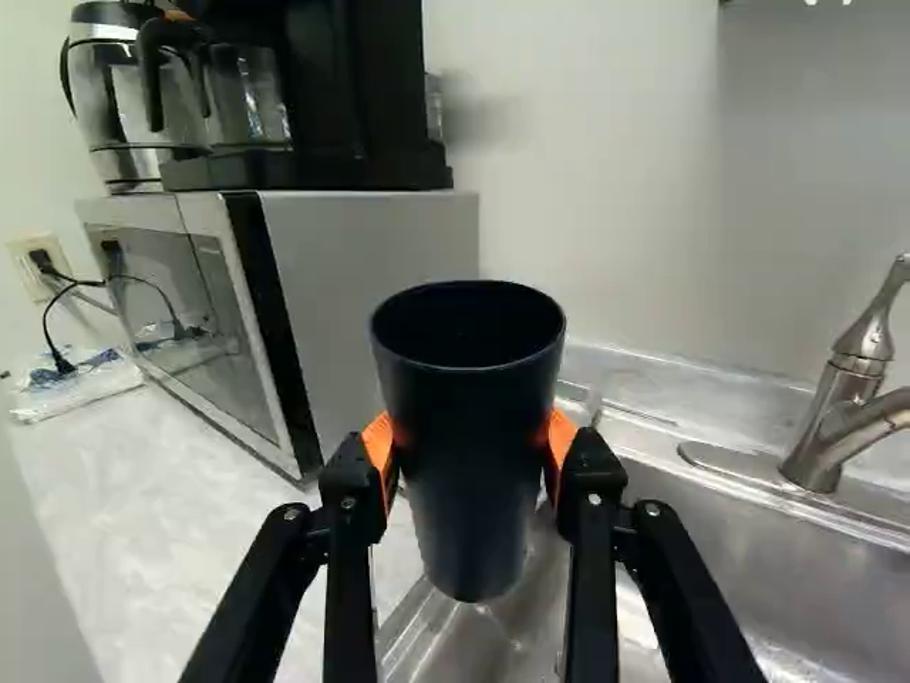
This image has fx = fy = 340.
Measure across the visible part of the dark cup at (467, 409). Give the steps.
True size ≈ 16.7 cm
Endpoints: (467, 281), (467, 601)
Size in pixels = 601 − 281 = 320 px
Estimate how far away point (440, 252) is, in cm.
48.0
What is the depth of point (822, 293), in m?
0.40
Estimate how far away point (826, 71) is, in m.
0.33
